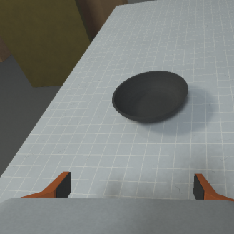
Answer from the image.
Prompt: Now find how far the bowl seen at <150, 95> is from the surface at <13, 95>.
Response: 69.6 inches

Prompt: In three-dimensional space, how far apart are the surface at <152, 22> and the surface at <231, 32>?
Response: 7.3 inches

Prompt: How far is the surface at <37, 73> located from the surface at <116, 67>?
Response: 59.4 inches

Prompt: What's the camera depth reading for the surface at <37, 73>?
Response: 71.2 inches

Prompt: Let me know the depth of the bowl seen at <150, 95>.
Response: 13.1 inches

